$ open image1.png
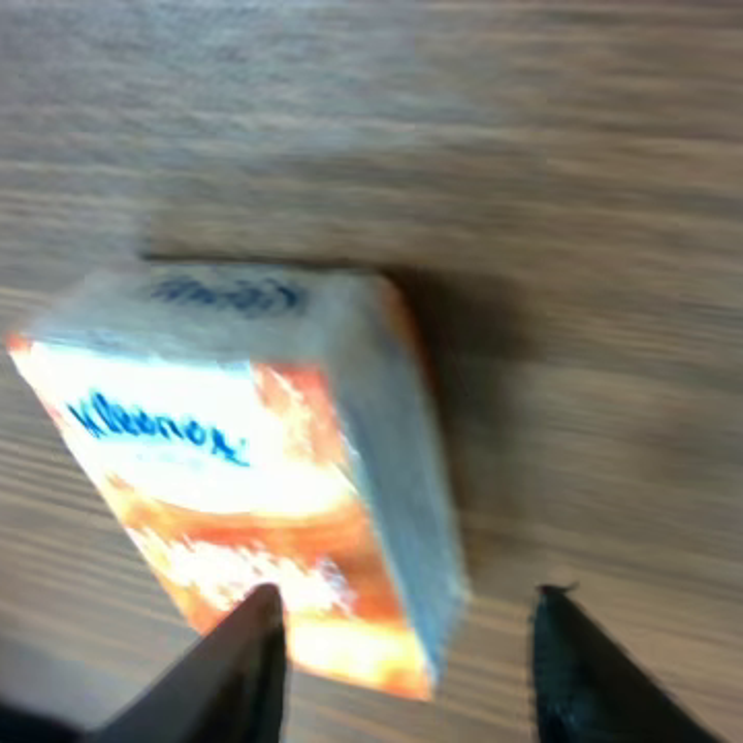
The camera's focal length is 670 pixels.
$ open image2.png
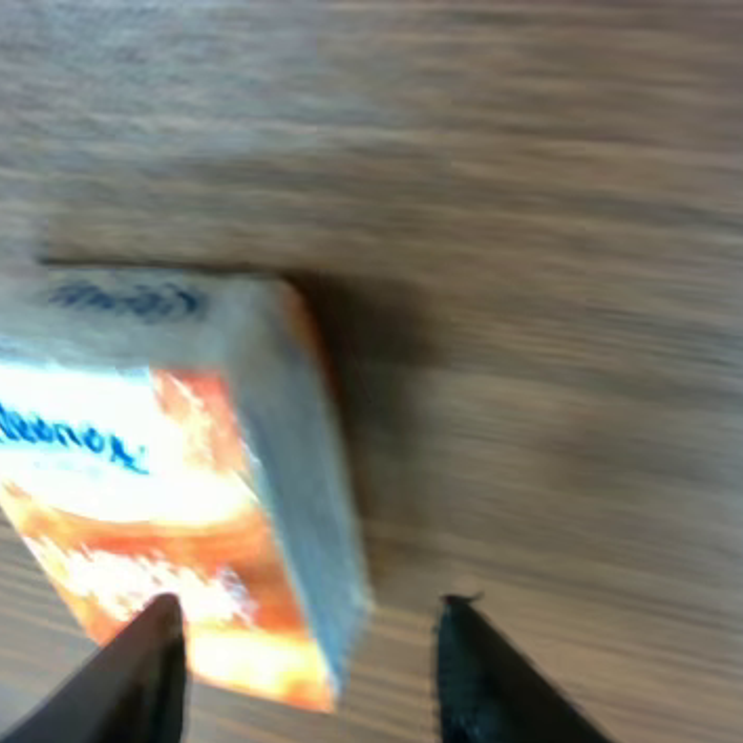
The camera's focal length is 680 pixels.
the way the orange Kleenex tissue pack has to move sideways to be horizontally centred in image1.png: right.
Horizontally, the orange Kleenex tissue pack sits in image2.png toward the left.
